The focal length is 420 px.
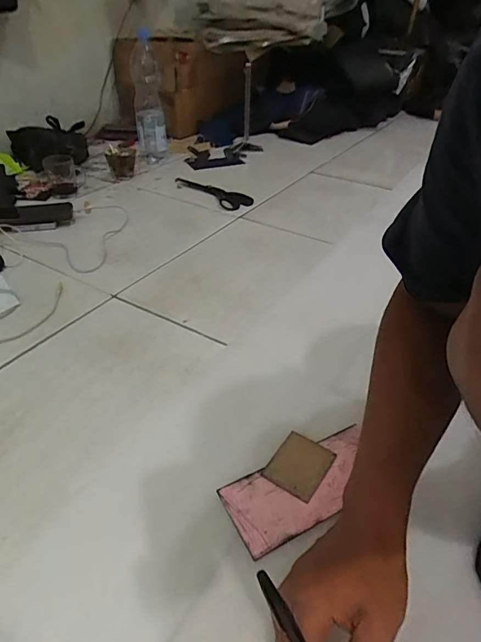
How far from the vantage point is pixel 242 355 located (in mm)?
601

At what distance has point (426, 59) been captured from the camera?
1873mm

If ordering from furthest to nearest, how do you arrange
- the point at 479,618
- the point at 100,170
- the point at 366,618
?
1. the point at 100,170
2. the point at 479,618
3. the point at 366,618

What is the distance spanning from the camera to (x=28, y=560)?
1.265ft

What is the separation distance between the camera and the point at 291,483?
0.44m

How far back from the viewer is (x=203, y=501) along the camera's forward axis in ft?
1.40

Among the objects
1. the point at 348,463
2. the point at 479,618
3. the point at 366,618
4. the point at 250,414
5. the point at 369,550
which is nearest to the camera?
the point at 366,618

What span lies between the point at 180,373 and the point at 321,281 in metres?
0.33

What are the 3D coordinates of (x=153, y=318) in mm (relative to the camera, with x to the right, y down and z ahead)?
(-138, -4, 671)

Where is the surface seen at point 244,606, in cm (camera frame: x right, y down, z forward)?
(0.3, 23.8, 35.4)

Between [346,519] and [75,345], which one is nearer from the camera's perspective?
[346,519]

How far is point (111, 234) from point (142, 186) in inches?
11.00

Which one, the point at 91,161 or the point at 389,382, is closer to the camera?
the point at 389,382

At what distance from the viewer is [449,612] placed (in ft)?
1.18

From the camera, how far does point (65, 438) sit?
491 millimetres

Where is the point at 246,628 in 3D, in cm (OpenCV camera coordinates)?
(0.5, 24.7, 34.2)

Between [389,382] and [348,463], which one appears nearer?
[389,382]

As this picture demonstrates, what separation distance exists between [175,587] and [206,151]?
125.1 cm

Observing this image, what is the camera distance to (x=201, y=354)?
60.5 cm

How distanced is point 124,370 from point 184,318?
14.0cm

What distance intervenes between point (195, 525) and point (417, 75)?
6.821 feet

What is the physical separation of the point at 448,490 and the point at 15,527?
0.45m

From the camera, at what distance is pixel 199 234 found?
0.91m
